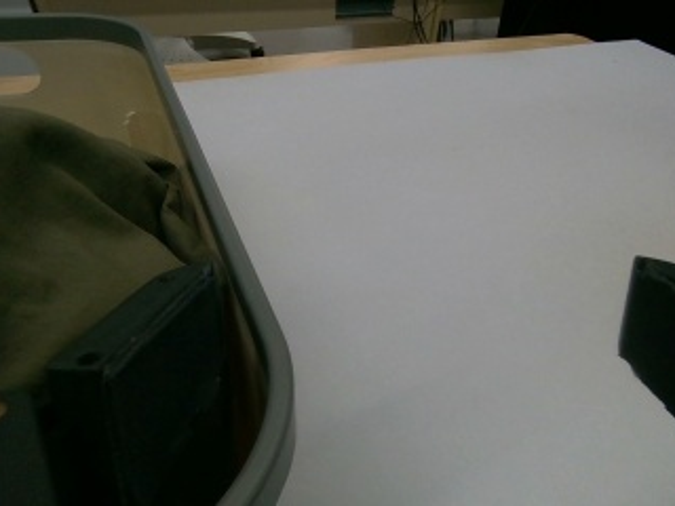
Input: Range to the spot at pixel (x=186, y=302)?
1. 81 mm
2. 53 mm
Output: 1
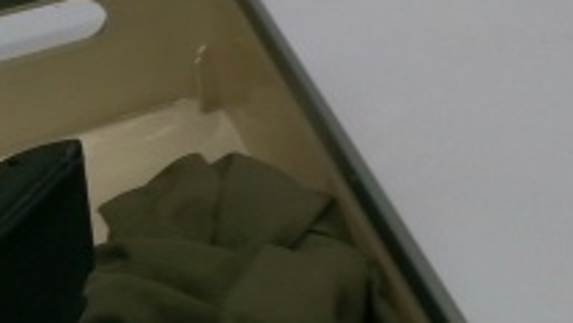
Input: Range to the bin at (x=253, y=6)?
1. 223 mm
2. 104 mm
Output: 1
